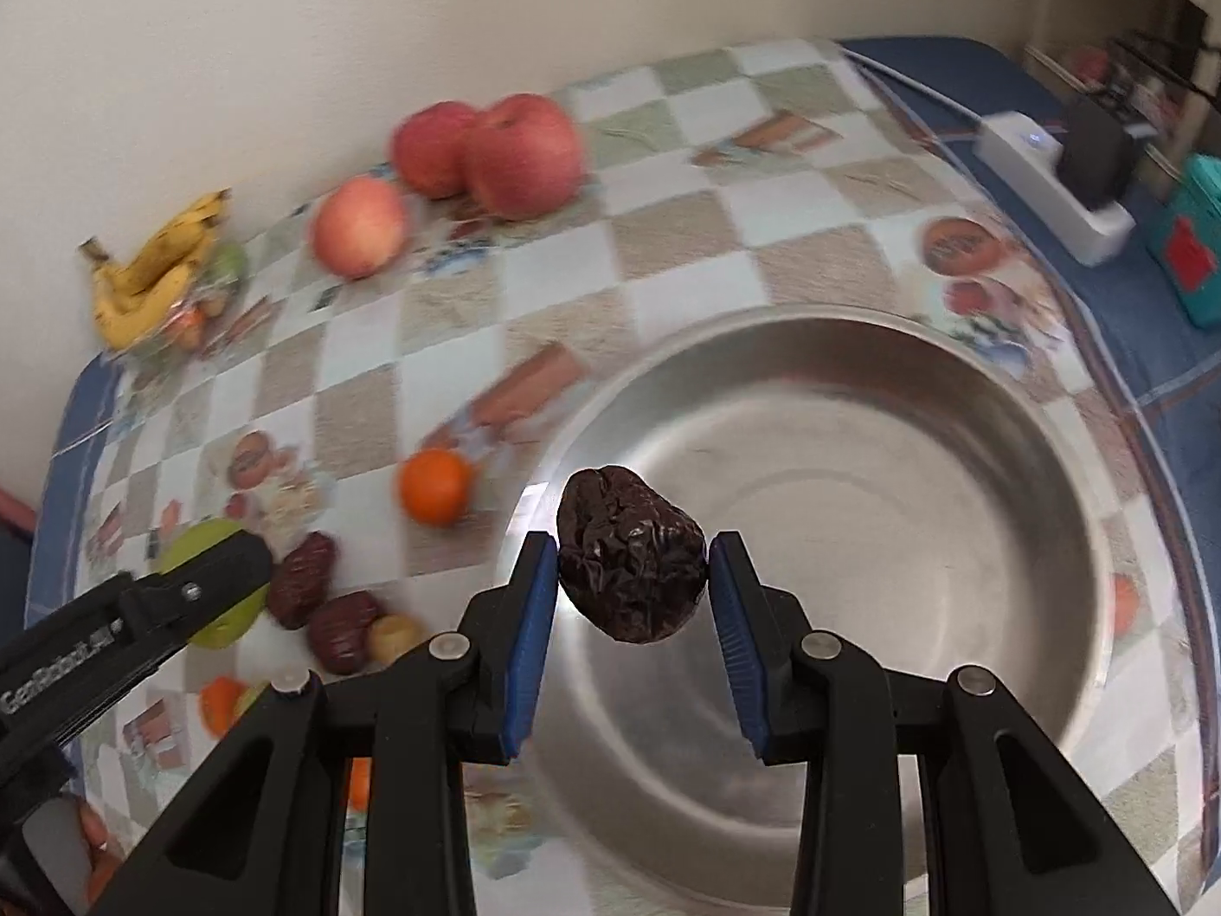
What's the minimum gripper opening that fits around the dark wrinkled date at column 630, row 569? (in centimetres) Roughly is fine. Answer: 4 centimetres.
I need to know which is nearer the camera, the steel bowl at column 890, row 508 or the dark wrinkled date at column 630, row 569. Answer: The dark wrinkled date.
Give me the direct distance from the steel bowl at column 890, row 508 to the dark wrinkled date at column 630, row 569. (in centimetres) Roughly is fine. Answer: 13 centimetres.
